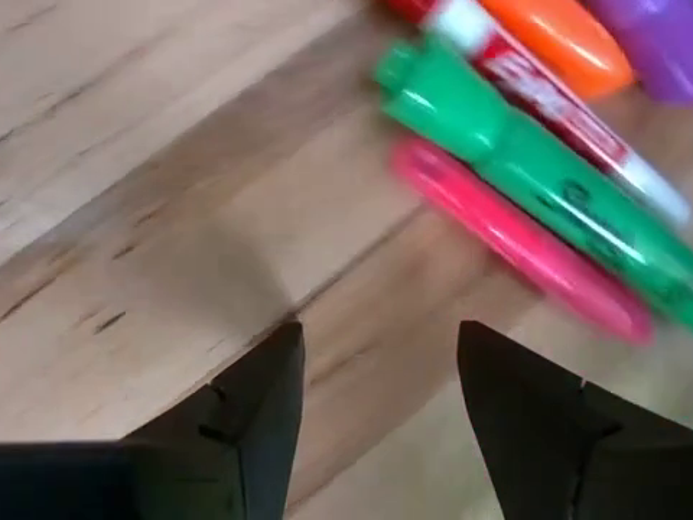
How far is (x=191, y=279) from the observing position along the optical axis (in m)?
0.097

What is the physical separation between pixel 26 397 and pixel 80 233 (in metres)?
0.035

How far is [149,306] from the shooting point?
0.096 metres

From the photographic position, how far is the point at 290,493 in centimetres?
11.3

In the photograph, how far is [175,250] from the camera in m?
0.095

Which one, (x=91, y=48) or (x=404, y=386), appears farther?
(x=404, y=386)

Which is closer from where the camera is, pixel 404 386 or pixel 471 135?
pixel 471 135

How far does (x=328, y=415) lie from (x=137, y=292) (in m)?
0.052

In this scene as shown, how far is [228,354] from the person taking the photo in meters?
0.103

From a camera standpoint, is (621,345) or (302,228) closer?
(302,228)

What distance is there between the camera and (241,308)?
102 mm

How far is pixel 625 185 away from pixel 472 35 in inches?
2.12

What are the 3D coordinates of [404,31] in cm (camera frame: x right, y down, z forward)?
(1.3, -5.0, 10.2)

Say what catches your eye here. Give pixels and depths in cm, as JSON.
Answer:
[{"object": "tabletop", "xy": [74, 172], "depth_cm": 8.7}, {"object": "pink marker", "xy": [521, 247], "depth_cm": 11.1}]

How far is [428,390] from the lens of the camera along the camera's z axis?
12.0 centimetres

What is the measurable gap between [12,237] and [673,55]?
0.151m

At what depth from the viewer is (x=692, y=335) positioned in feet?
0.480

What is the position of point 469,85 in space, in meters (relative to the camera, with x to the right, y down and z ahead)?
(0.025, -0.036, 0.096)
